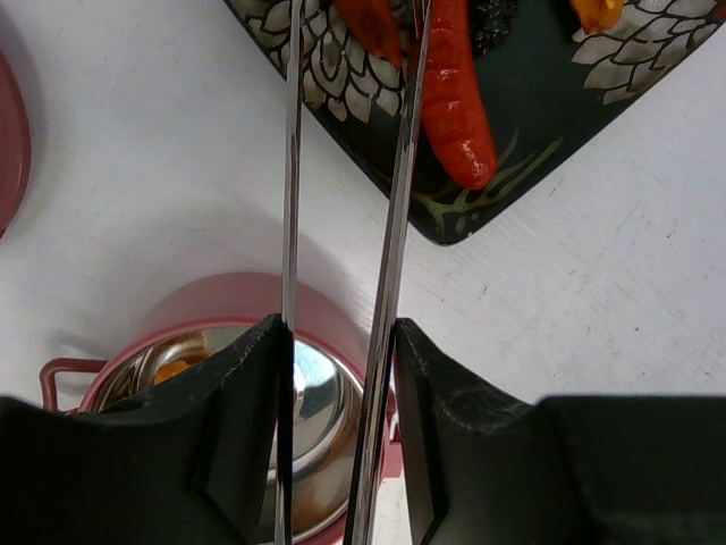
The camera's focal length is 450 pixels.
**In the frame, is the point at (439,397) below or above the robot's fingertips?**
below

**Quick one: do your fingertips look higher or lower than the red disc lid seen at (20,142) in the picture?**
lower

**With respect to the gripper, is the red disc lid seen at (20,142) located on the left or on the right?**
left

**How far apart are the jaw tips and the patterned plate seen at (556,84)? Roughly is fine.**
around 172 millimeters

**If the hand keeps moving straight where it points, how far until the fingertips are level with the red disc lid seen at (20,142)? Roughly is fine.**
around 88 millimeters

